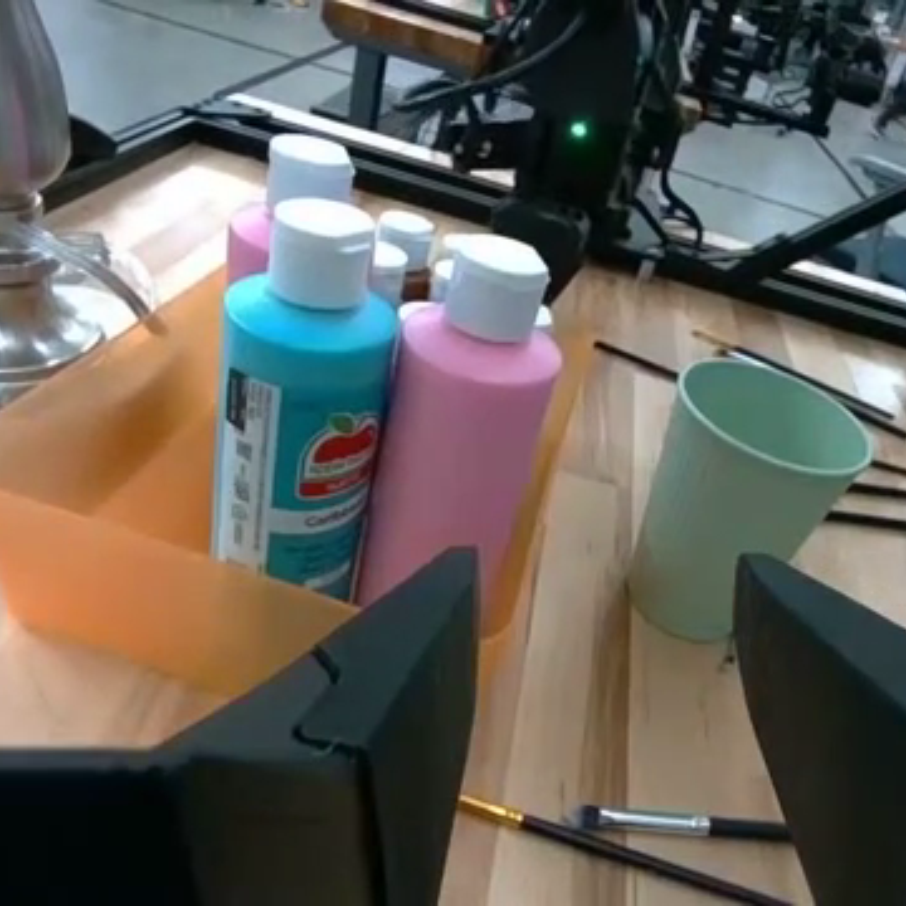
<question>Measured horizontally, which is nearer the left border of the photo: the small blue bottle seen at (310, 328) or the taller pink bottle seen at (476, 361)?</question>
<answer>the small blue bottle</answer>
<question>Moving from the taller pink bottle seen at (476, 361) to the small blue bottle seen at (310, 328), does the horizontal pixel coordinate increase?</question>
<answer>no</answer>
<question>Looking at this photo directly, which side of the picture is the orange tray seen at (81, 474) on, left or right?</question>
<answer>left</answer>
